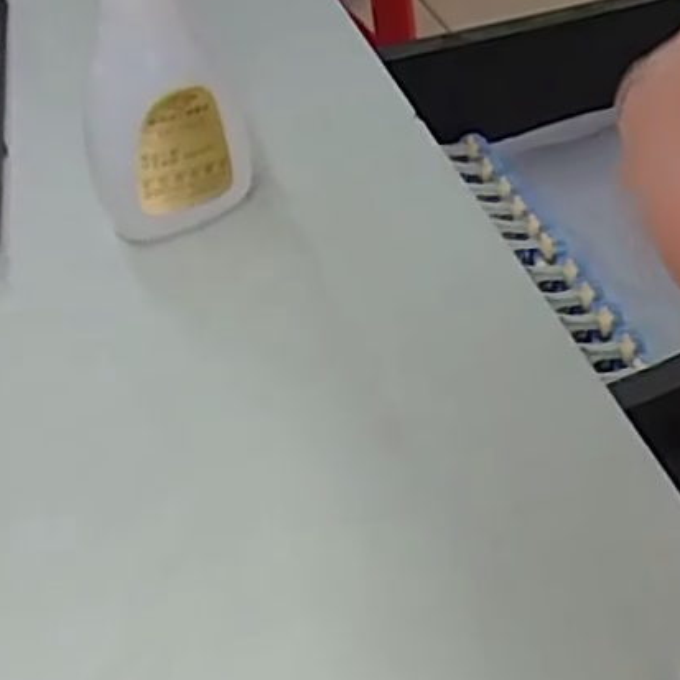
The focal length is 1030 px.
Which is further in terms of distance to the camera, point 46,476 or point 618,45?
point 618,45

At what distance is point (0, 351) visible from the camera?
0.738 ft

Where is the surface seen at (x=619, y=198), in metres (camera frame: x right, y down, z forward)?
(0.231, -0.117, 0.822)

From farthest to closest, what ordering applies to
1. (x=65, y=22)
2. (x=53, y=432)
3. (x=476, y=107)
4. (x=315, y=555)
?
1. (x=476, y=107)
2. (x=65, y=22)
3. (x=53, y=432)
4. (x=315, y=555)

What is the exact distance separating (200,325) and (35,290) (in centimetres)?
3.9

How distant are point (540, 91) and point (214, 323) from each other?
0.73 m

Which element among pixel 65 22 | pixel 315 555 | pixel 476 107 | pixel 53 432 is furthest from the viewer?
pixel 476 107

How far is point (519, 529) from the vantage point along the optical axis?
0.618 ft

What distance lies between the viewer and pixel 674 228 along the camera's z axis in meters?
0.14

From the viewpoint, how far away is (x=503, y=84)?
86.9 centimetres

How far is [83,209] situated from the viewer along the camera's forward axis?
252 millimetres

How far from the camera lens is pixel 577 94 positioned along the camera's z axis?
0.91 meters

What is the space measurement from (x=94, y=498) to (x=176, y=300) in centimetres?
5.1

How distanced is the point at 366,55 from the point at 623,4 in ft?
2.14

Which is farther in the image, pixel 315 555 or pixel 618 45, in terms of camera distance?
pixel 618 45

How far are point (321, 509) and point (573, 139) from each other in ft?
2.57

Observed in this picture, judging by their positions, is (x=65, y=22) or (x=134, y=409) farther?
(x=65, y=22)

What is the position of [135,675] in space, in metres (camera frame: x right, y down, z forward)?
(-0.031, 0.052, 0.173)

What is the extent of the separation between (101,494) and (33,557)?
0.01 metres

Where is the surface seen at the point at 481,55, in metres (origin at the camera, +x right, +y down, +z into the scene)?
(0.118, -0.240, 0.841)

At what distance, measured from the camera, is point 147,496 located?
196 millimetres

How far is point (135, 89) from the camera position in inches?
8.78

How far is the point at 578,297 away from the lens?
745mm
